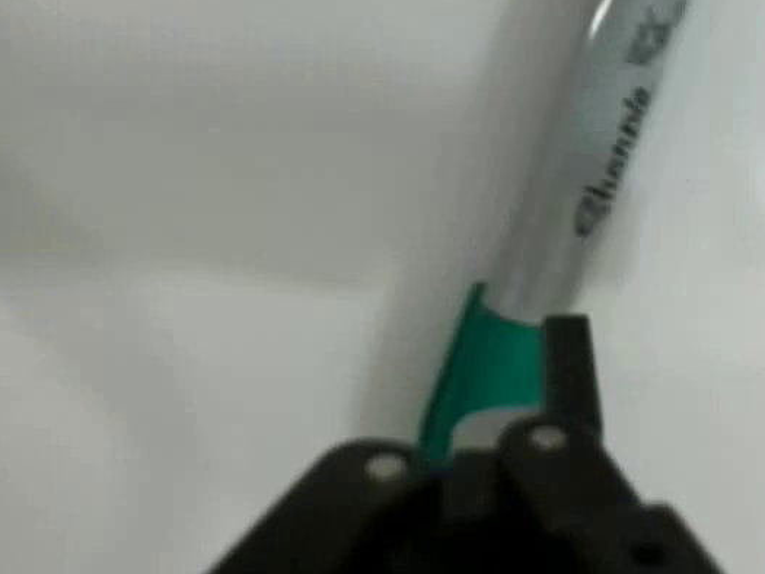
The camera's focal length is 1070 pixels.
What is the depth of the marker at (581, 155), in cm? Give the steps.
True size ~ 1.5 cm
Edge pixels: (547, 142), (626, 172)
Apparent size = sqrt((626 - 547)**2 + (172 - 142)**2) = 85 px
Distance = focal length * true size / apparent size = 1070 * 1.5 / 85 = 18.9 cm
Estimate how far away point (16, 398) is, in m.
0.21
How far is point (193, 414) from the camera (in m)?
0.21
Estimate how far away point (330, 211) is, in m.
0.19
